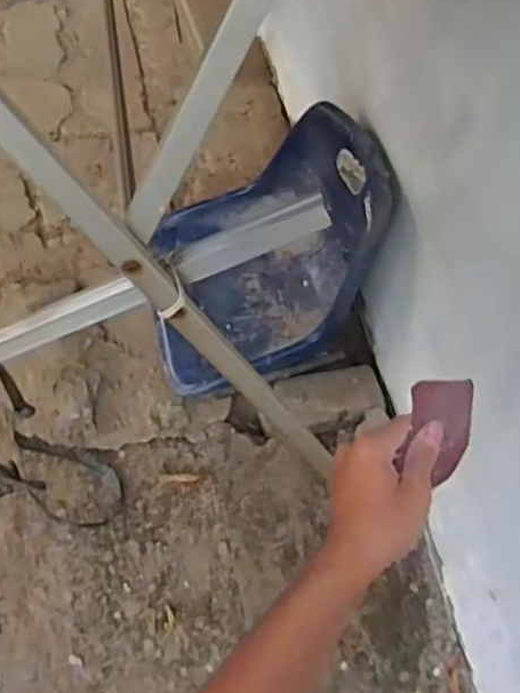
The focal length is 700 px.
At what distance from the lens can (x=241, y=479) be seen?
1.439 m

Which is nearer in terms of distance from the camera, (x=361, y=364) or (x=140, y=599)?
(x=140, y=599)

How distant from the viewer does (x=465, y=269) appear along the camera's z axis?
106.5 centimetres

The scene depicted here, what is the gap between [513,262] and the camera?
0.914 meters

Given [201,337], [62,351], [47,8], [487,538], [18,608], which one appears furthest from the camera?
[47,8]

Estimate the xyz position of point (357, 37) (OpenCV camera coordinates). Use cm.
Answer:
(19.8, -63.3, 136.0)

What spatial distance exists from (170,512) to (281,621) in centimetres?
102.1

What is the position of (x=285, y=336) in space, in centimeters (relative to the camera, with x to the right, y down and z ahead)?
(5.3, -2.6, 148.5)

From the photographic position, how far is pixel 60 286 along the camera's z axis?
1.555 m

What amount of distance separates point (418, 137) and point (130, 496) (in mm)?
875

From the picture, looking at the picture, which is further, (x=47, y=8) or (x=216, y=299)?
(x=47, y=8)

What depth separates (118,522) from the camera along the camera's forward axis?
4.582 feet

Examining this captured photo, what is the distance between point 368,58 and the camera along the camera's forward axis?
1.336 m

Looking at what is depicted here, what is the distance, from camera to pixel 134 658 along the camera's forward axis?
1336 millimetres

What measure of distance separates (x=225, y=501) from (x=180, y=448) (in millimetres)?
141

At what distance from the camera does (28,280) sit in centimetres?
156.9

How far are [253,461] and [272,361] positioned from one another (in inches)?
8.40

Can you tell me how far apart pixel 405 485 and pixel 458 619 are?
39.64 inches

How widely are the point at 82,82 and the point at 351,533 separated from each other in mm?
1810

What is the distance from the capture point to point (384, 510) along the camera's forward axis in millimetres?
476

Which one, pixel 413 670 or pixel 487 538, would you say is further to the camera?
pixel 413 670

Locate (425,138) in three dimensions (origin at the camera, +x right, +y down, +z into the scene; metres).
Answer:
(0.265, -0.334, 1.085)

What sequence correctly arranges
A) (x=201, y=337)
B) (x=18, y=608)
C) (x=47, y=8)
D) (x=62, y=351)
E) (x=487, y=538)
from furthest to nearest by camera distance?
(x=47, y=8), (x=62, y=351), (x=18, y=608), (x=487, y=538), (x=201, y=337)
